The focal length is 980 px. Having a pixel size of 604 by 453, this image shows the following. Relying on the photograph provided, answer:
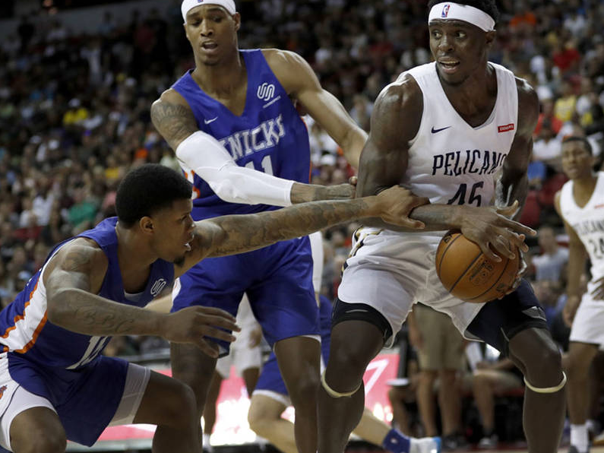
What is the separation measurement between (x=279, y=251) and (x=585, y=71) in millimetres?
11078

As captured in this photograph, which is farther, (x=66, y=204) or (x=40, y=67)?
(x=40, y=67)

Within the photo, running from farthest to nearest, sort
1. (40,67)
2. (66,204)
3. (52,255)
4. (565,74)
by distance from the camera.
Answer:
(40,67), (66,204), (565,74), (52,255)

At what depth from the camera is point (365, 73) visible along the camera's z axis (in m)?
17.9

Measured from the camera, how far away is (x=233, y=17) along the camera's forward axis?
5071 millimetres

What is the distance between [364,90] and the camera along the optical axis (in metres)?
17.4

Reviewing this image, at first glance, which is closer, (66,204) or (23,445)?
(23,445)

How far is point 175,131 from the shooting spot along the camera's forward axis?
15.9 feet

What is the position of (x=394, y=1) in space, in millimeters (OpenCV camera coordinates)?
(1911, -4630, 20195)

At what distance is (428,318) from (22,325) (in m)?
5.88

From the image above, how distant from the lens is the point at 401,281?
4509 millimetres

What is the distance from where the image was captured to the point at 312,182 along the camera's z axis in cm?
1323

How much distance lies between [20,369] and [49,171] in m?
16.2

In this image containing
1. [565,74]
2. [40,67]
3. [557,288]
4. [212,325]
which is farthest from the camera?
[40,67]

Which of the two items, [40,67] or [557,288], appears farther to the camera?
[40,67]

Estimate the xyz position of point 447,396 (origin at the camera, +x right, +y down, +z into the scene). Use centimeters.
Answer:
(138, 161, 935)

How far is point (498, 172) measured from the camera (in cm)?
464

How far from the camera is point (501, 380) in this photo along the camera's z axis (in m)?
9.49

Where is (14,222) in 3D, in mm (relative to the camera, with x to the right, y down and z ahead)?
(-5251, -77, 17944)

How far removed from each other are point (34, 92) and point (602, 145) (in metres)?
15.8

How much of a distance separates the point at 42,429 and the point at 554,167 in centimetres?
1008

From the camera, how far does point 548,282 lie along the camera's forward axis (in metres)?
10.1

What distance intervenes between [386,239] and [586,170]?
11.5ft
